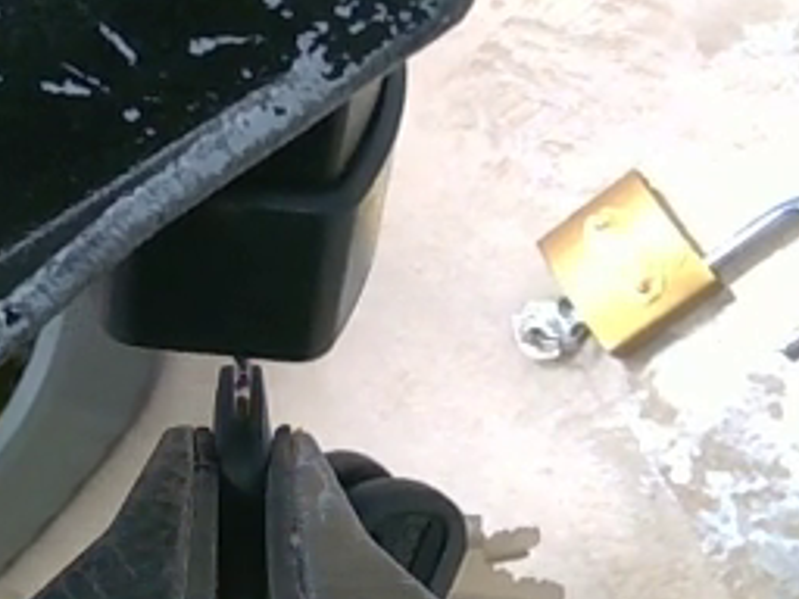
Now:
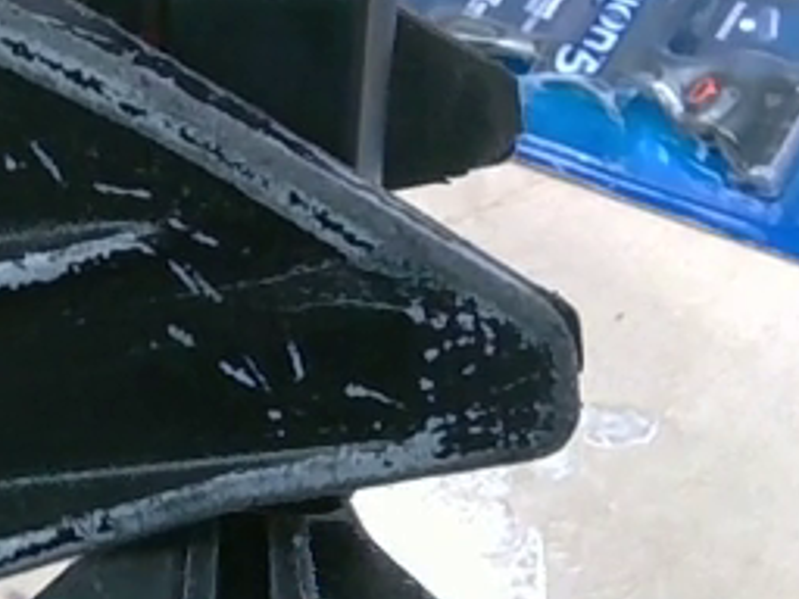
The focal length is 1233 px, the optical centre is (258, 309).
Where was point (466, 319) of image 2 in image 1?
moved
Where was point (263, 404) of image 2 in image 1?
moved
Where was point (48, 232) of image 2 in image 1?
moved
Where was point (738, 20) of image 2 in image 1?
out of view
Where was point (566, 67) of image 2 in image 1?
out of view
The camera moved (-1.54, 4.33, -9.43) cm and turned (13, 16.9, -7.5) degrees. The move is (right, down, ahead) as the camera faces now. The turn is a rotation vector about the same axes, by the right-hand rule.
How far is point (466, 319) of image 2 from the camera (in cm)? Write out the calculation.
Same point in image 1: it moved, so can't triangulate
Depth by eye ≈ 9.8 cm
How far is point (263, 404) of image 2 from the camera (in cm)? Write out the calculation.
Same point in image 1: it moved, so can't triangulate
Depth by eye ≈ 9.9 cm
